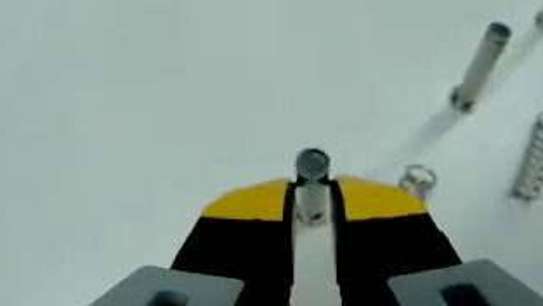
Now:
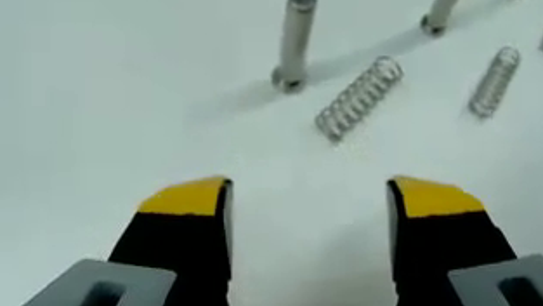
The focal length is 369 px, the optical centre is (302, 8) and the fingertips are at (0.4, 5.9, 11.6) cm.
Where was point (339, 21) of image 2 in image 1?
[358, 119]
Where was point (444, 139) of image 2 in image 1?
[488, 234]
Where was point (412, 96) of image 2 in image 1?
[448, 193]
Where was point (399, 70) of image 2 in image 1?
[433, 175]
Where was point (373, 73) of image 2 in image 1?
[406, 184]
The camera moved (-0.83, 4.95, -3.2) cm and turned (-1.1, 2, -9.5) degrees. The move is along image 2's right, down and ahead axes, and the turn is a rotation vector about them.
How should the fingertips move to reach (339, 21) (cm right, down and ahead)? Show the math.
In image 1: (358, 119)
Lens distortion: small
Corrected for the turn = (358, 119) rotated by (1.1, -2, 9.5) degrees = (326, 118)
Parallax in y = 118 − 21 = 97 px
Pixels from centre = 118 − 8 = 110 px
Depth = (focal length × move down − pixels from centre × move ahead) / parallax = (369 × 4.95 − 110 × (-3.2)) / 97 = (1826.55 − (-352)) / 97 = 2178.55 / 97 = 22.5 cm
Right of the camera = (x − centre x) × depth / focal length = (339 − 302) × 22.5 / 369 = 2.3 cm
Down from the camera = (y − centre y) × depth / focal length = (21 − 8) × 22.5 / 369 = 0.8 cm
Offset = (right, down, depth) − fingertips = (2.3, 0.8, 22.5) − (0.4, 5.9, 11.6) = (1.9, -5.1, 10.9) cm
Is that point where the fingertips would close? no
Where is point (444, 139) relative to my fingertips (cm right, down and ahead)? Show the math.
In image 1: (488, 234)
Lens distortion: too large to triangulate
Estimated depth ≈ 16.9 cm
Right of the camera ≈ 7.2 cm
Down from the camera ≈ 6.7 cm
Offset = (right, down, depth) − fingertips = (7.2, 6.7, 16.9) − (0.4, 5.9, 11.6) = (6.8, 0.8, 5.3) cm
Is that point where the fingertips would close? no
